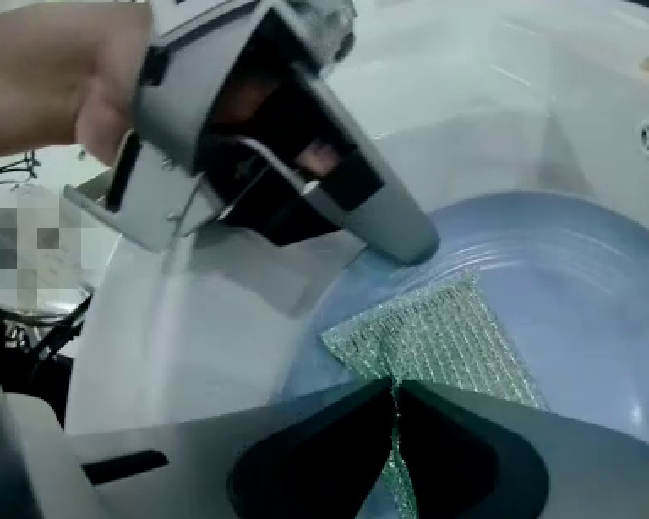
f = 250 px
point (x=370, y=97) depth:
9 in.
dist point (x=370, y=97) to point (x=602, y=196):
9 in.
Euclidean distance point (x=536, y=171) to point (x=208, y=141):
10 in.
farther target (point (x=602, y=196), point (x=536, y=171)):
Point (x=536, y=171).
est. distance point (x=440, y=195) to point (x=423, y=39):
9 in.
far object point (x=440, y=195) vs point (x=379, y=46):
Point (x=379, y=46).
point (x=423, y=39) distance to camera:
10 in.
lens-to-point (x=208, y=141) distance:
3 in.
